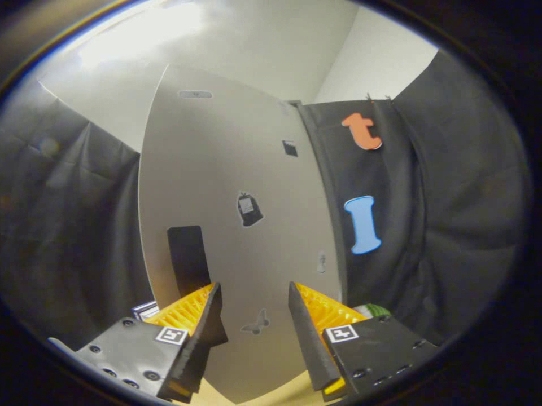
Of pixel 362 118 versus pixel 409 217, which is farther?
pixel 362 118

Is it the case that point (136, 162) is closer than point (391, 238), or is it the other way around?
point (391, 238)

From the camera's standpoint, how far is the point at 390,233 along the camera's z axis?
0.735m

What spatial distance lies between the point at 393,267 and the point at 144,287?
1.274m

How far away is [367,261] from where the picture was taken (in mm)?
757

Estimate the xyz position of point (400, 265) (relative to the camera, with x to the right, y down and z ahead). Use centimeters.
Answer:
(65.1, 34.4, 70.1)

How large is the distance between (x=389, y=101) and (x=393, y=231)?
34.45 inches

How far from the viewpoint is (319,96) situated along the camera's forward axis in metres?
1.853

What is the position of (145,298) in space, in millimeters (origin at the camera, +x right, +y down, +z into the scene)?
(-642, 568, 672)

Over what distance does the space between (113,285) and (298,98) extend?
264.1cm

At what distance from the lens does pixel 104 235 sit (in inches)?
22.34

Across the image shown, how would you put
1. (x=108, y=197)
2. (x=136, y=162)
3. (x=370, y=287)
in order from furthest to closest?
(x=136, y=162) → (x=370, y=287) → (x=108, y=197)

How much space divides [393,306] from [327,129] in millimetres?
1156

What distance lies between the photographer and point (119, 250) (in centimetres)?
63.9

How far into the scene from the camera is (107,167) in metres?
0.640

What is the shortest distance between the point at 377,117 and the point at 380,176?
40.0 cm

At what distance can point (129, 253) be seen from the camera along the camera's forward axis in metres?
0.698

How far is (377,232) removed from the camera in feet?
2.482

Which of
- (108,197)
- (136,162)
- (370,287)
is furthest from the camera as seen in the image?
(136,162)

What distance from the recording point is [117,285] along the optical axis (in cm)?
53.7

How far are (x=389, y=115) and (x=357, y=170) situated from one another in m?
0.465

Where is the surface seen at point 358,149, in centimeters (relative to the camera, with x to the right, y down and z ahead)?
(44.4, -31.2, 82.2)

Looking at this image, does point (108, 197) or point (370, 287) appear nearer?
point (108, 197)
